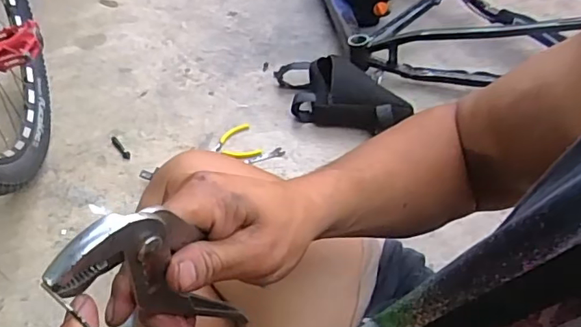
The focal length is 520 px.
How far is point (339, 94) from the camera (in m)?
1.014
